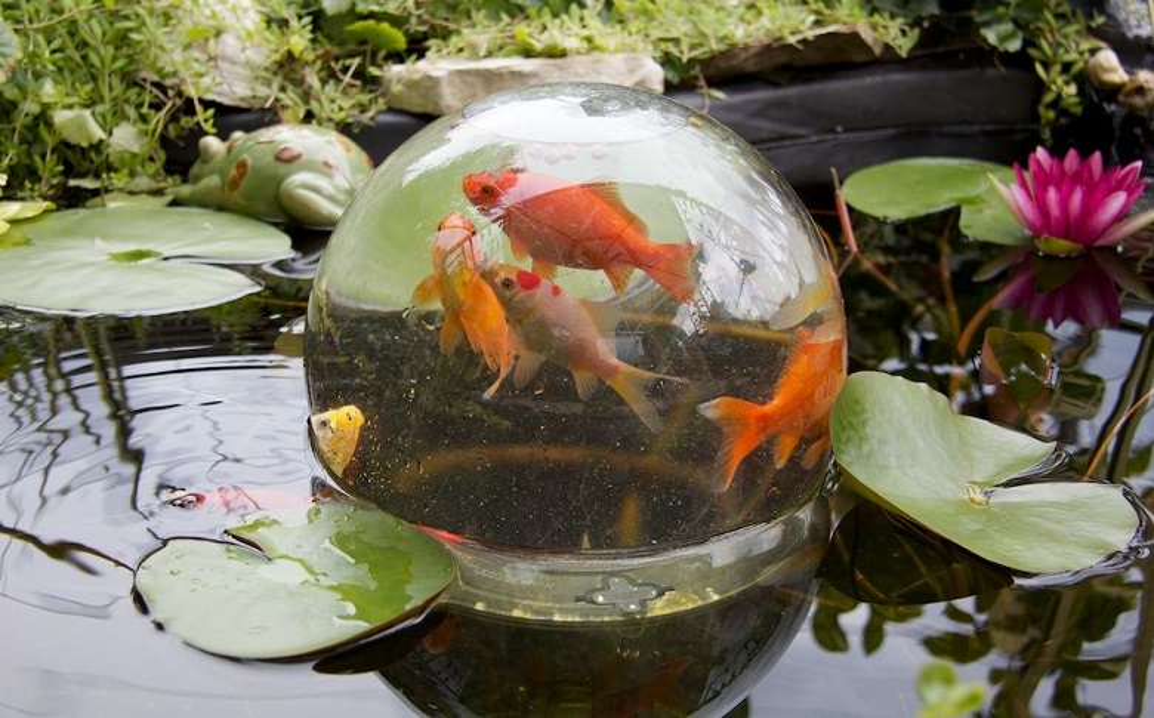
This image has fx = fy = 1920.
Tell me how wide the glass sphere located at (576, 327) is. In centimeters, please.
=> 33
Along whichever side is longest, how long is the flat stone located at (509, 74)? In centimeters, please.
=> 26
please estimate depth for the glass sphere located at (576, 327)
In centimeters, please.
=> 115
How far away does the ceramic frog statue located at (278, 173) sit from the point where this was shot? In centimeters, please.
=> 174
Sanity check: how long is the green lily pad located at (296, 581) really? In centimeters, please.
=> 18
